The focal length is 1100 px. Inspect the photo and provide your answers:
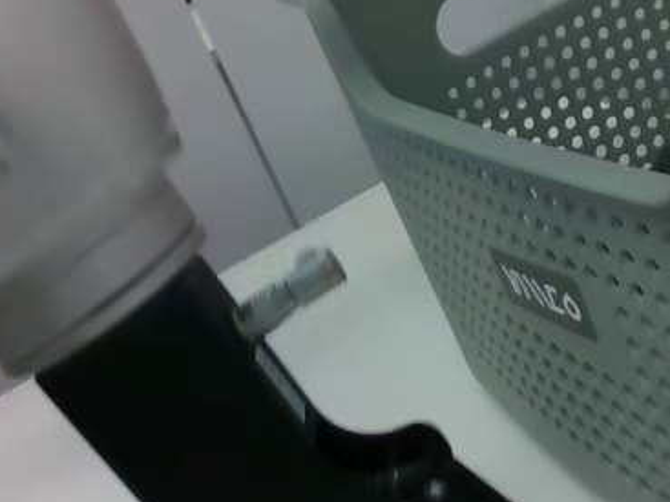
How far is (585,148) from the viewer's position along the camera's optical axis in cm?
51.6

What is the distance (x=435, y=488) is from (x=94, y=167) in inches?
4.63

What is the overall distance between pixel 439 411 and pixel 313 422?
225 millimetres

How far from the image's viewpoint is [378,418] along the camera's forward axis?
505mm

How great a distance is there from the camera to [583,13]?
49.9 centimetres

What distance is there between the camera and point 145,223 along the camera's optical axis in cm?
23.3

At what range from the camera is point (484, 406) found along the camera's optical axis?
477 millimetres

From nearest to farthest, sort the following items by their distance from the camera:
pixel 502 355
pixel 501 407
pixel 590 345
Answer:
pixel 590 345 → pixel 502 355 → pixel 501 407

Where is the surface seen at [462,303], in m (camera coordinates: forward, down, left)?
(0.427, 0.021, -0.050)

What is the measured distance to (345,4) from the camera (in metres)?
0.455

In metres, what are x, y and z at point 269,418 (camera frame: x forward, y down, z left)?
(0.255, 0.039, 0.015)

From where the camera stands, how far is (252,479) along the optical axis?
0.260 metres

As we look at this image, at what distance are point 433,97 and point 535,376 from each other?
15.5 centimetres

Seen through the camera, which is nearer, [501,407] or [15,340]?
[15,340]

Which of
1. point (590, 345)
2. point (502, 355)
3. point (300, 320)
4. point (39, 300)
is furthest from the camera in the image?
point (300, 320)

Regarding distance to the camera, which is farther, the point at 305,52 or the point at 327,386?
the point at 305,52

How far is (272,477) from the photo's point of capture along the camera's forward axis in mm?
260

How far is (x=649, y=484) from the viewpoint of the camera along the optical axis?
1.096ft

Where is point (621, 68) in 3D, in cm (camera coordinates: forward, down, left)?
(51.1, -8.5, -13.3)

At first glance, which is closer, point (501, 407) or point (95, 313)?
point (95, 313)

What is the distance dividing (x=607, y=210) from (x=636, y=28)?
26.9 centimetres

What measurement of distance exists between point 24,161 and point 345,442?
0.110 meters

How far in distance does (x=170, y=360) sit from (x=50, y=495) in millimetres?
359
